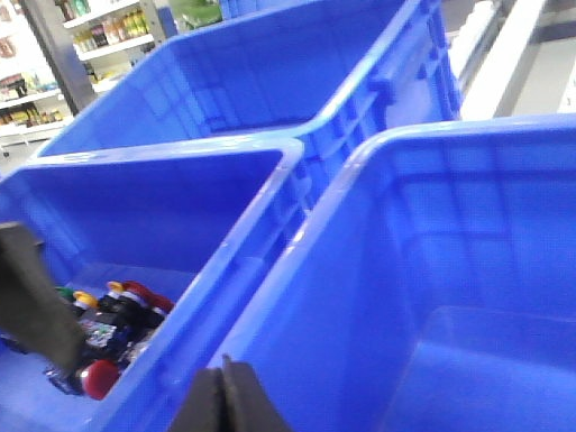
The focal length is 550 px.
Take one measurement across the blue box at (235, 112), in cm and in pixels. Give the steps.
Actual size ≈ 48.9 cm
Opposite edges: (44, 155), (449, 65)
Size in the image = sqrt((449 - 44)^2 + (155 - 65)^2) = 415 px
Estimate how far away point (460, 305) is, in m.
0.435
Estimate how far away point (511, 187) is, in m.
0.342
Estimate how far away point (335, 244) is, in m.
0.336
